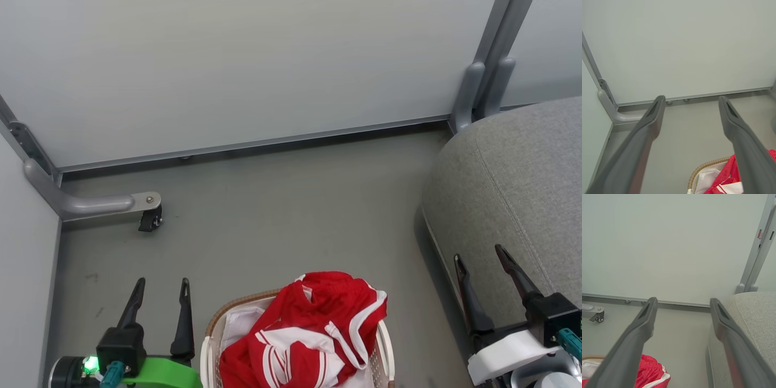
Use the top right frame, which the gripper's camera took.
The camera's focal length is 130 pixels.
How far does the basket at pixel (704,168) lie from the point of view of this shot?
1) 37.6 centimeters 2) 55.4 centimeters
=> 1)
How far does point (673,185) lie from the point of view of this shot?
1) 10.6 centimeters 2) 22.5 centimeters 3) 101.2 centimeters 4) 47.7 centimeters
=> 4)
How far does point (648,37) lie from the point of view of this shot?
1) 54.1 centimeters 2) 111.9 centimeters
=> 1)
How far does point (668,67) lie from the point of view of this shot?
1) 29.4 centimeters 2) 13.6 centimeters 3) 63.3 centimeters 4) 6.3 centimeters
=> 3)
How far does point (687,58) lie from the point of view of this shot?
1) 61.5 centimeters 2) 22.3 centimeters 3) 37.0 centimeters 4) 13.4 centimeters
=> 1)
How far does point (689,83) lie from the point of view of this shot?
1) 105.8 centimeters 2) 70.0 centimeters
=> 2)
